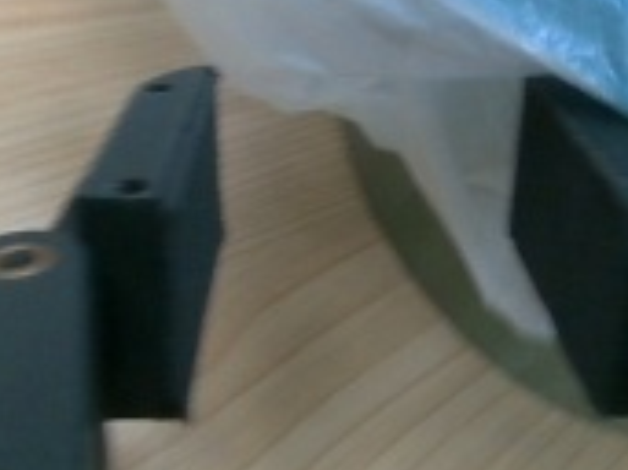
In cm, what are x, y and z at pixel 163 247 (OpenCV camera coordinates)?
(-1.5, 0.1, 7.8)

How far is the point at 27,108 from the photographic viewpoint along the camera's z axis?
0.172 meters

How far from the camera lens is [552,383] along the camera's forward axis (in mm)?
178

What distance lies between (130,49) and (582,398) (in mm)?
131

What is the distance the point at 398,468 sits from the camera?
0.164 metres

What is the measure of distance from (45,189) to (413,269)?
0.268 ft

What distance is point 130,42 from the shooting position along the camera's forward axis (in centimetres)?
18.9

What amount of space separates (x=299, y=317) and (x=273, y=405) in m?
0.020

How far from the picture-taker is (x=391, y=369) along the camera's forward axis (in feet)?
0.568

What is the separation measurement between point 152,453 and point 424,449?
2.17 inches

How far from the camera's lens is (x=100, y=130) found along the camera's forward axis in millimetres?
175

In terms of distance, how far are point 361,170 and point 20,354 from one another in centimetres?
13.3

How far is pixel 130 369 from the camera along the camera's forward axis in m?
0.083

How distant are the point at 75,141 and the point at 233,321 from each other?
5.2 centimetres

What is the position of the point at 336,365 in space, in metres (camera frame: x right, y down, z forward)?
(0.005, 0.027, 0.169)

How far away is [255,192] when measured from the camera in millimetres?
181

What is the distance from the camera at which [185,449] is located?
0.152 metres

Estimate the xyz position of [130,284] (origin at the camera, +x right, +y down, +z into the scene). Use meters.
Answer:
(-0.018, 0.005, 0.080)
